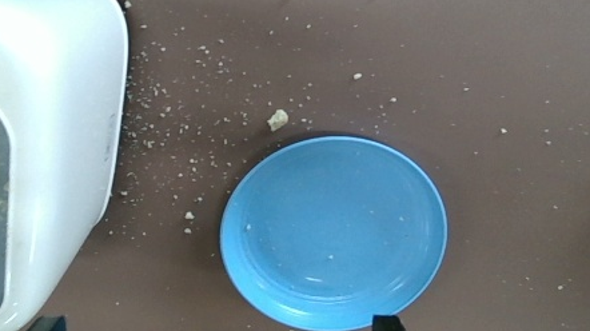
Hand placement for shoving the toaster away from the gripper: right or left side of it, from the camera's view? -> right
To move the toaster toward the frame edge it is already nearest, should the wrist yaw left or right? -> right
